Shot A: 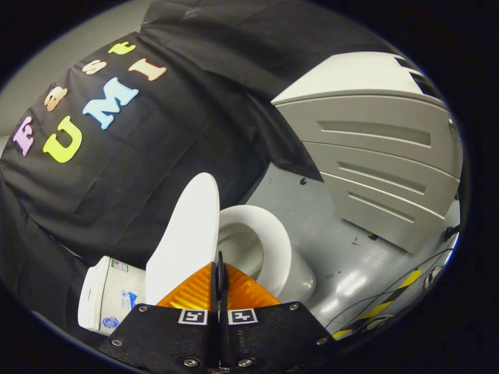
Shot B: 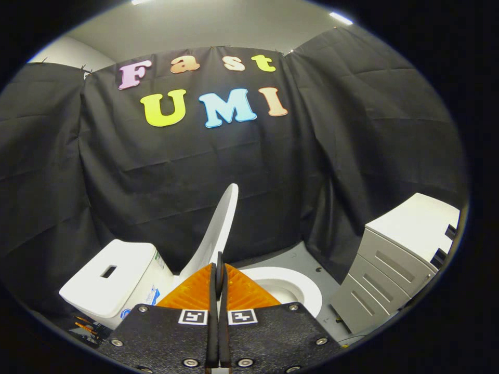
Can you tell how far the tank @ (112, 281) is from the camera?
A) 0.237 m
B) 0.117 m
A

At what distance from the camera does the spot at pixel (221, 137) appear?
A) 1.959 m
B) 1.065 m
B

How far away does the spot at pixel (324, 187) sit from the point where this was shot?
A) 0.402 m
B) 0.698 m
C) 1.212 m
C

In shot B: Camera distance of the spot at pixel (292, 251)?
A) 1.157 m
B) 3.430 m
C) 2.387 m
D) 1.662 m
A

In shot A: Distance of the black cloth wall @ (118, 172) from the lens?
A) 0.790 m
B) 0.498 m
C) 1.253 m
A

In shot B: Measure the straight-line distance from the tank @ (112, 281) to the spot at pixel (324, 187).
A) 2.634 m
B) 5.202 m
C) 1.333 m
C

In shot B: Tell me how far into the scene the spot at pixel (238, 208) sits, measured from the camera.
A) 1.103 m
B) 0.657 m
A

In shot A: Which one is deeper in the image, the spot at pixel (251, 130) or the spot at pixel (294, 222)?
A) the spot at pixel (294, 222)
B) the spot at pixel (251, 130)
B

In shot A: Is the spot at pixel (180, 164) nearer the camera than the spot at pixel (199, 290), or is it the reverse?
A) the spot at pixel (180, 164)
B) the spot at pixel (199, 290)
B

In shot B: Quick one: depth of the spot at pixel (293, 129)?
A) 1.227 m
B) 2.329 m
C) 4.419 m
A

